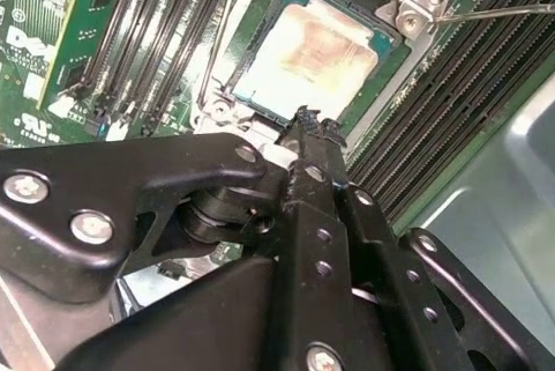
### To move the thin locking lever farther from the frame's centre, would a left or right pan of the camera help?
left

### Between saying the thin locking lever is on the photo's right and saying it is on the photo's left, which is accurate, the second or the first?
the first

